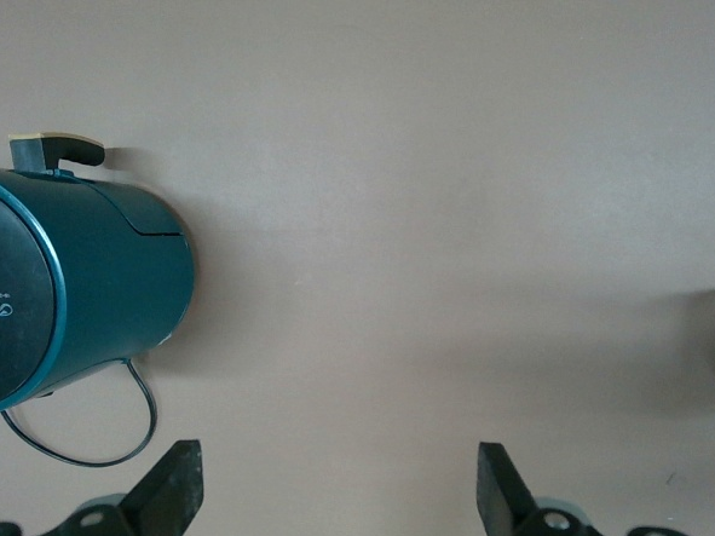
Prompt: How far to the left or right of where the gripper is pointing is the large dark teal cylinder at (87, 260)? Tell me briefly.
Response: From here, 23.7cm to the left.

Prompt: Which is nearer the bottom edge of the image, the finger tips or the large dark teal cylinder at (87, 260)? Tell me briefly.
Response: The finger tips are closer to the bottom edge than the large dark teal cylinder at (87, 260).

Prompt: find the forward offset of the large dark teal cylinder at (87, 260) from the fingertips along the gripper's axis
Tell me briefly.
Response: 25.1cm ahead.

